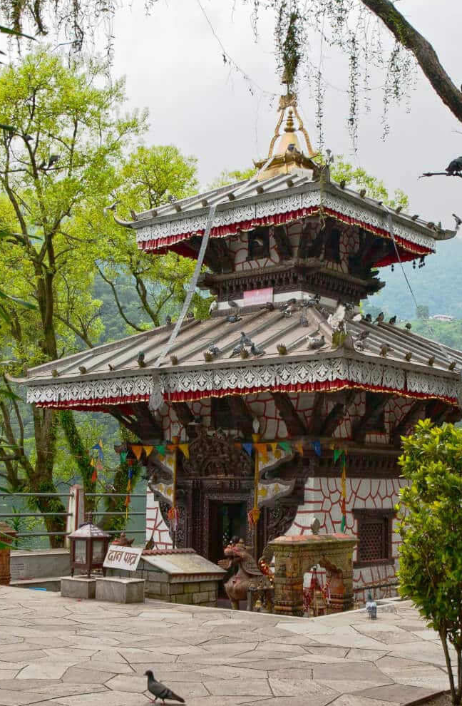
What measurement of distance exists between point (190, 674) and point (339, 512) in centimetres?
675

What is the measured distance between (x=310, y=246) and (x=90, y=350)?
475cm

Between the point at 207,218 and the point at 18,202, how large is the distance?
9.05 m

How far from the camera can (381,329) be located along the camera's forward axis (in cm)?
1513

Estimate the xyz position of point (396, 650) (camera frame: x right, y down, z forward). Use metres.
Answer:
(1.50, 2.70, 7.76)

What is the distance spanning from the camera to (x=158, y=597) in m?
11.4

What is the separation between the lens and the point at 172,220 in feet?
49.3

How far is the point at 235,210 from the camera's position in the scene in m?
13.9

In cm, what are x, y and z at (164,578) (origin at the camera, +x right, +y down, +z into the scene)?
(-88, 298, 1124)

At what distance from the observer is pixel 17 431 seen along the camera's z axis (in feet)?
140

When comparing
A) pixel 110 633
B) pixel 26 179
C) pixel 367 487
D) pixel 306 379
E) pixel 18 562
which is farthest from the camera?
pixel 26 179

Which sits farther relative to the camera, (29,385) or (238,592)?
(29,385)

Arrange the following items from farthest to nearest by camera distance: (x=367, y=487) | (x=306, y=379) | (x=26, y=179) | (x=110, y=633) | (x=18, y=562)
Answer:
1. (x=26, y=179)
2. (x=18, y=562)
3. (x=367, y=487)
4. (x=306, y=379)
5. (x=110, y=633)

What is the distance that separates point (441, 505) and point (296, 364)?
5.84m

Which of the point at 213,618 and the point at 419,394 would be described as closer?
the point at 213,618

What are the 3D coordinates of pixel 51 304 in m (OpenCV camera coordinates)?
(-4.55, -1.24, 21.80)

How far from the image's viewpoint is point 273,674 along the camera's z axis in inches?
258

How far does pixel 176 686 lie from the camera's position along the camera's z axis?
6067 millimetres

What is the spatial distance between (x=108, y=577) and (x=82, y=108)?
44.0 ft

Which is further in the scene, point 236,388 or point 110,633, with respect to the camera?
point 236,388

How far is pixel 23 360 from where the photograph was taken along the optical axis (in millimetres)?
21045

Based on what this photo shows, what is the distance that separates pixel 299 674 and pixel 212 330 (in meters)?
8.66

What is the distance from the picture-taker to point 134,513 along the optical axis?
17091mm
